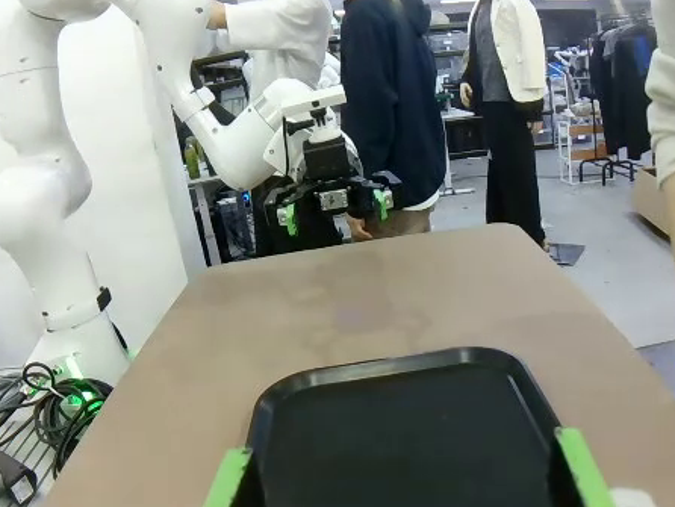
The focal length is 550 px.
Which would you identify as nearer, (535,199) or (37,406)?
(37,406)

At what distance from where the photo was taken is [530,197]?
2.819m

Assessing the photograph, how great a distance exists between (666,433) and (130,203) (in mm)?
1680

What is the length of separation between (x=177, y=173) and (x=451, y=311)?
1449 mm

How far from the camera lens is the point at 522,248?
0.825m

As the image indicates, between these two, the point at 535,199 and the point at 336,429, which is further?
the point at 535,199

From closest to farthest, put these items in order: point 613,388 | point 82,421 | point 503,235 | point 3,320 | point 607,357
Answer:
point 613,388 → point 607,357 → point 82,421 → point 503,235 → point 3,320

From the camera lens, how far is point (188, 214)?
1.903 metres

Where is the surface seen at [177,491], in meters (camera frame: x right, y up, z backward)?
(-0.140, -0.204, -0.426)

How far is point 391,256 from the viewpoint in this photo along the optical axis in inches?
34.30

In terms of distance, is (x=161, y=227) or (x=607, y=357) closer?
(x=607, y=357)

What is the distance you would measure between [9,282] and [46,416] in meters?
1.448

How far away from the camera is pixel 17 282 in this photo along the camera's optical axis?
1864mm

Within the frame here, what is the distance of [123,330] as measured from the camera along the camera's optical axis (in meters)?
1.866

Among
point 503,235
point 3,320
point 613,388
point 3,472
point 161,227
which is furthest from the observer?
point 3,320

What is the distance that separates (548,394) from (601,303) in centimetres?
226.0

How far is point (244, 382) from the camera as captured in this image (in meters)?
0.584

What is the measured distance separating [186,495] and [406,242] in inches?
23.76

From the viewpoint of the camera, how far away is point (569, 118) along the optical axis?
183.14 inches

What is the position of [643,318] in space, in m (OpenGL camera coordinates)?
(1.425, -0.292, -2.239)

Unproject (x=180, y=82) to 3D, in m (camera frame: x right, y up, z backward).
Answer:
(-0.216, 0.236, -0.703)

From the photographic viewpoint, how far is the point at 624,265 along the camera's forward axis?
2801 millimetres

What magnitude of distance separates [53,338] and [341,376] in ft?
1.648
